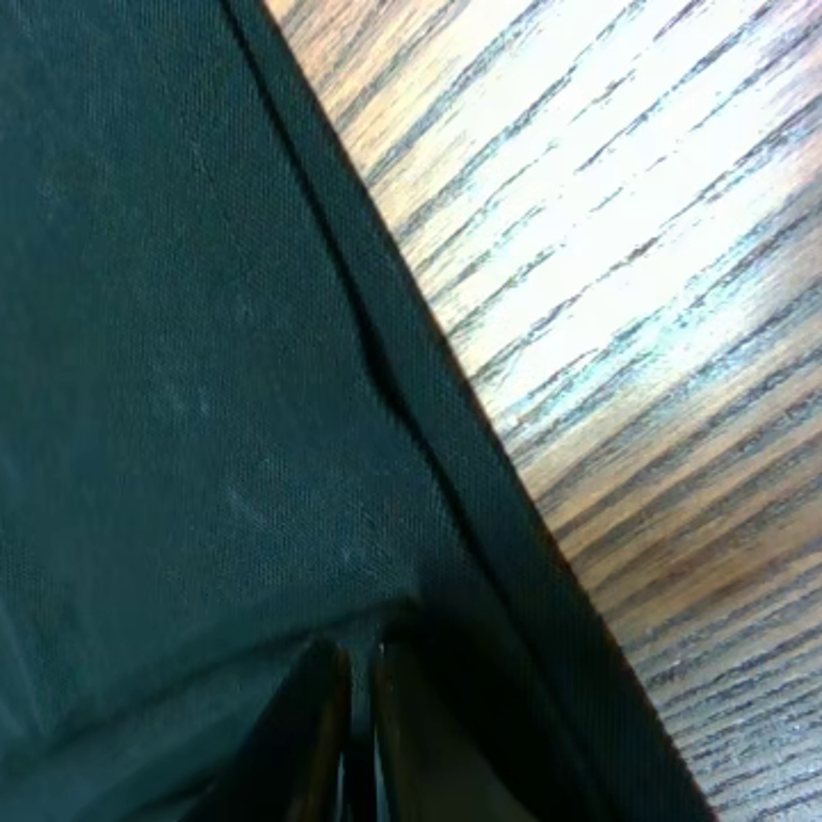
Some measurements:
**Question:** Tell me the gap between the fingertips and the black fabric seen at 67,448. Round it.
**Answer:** around 0.09m

